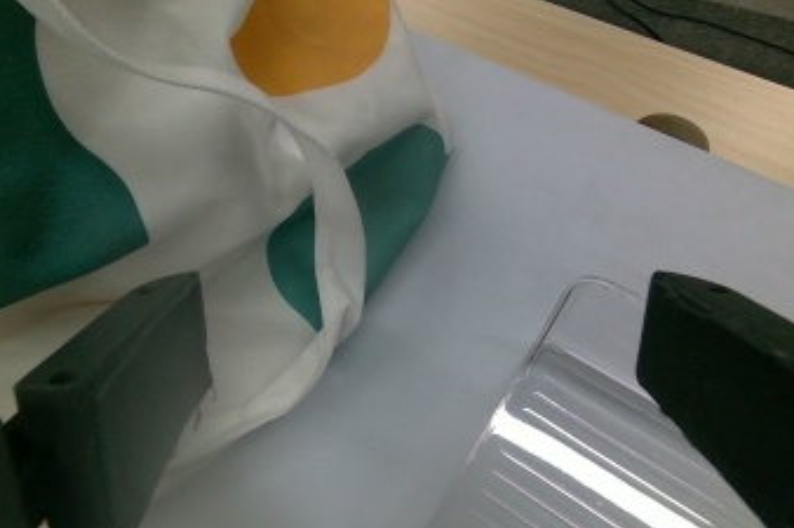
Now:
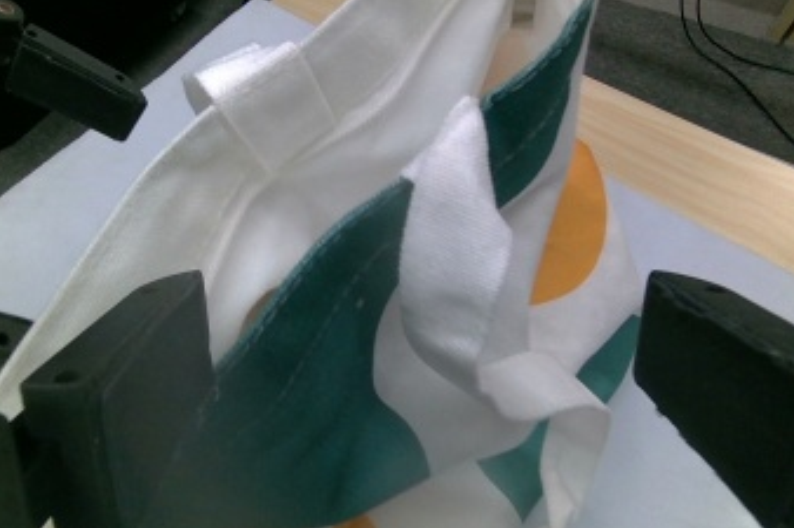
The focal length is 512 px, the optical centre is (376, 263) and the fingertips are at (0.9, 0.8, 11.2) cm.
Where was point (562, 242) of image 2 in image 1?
[336, 45]
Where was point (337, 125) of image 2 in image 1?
out of view
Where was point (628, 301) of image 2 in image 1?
[409, 102]
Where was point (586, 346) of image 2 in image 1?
[348, 130]
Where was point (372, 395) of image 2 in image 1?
[63, 132]
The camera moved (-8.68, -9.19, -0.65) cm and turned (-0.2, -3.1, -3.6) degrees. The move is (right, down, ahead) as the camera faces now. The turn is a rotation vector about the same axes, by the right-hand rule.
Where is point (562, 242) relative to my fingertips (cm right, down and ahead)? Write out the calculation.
Same point in image 1: (336, 45)
Lens distortion: small
Corrected for the turn = (336, 45) rotated by (0.2, 3.1, 3.6) degrees = (378, 42)
Parallax in y = 42 − 242 = -200 px
Pixels from centre = 42 − 263 = -221 px
Depth = (focal length × move down − pixels from centre × move ahead) ÷ parallax = (512 × (-9.19) − (-221) × (-0.65)) ÷ (-200) = (-4705.28 − 143.65) ÷ (-200) = -4848.93 ÷ (-200) = 24.2 cm
Right of the camera = (x − centre x) × depth ÷ focal length = (562 − 376) × 24.2 ÷ 512 = 8.8 cm
Down from the camera = (y − centre y) × depth ÷ focal length = (242 − 263) × 24.2 ÷ 512 = -1.0 cm
Offset = (right, down, depth) − fingertips = (8.8, -1.0, 24.2) − (0.9, 0.8, 11.2) = (7.9, -1.8, 13.0) cm
Would the fingertips close on that exact spot? no
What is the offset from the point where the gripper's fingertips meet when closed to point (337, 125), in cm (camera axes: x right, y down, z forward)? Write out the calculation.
Same point in image 1: out of view, so can't triangulate
Depth by eye ≈ 15.0 cm
Right of the camera = (x − centre x) × depth ÷ focal length = (337 − 376) × 15.0 ÷ 512 = -1.1 cm
Down from the camera = (y − centre y) × depth ÷ focal length = (125 − 263) × 15.0 ÷ 512 = -4.0 cm
Offset = (right, down, depth) − fingertips = (-1.1, -4.0, 15.0) − (0.9, 0.8, 11.2) = (-2.0, -4.8, 3.8) cm
Would the fingertips close on that exact spot? no
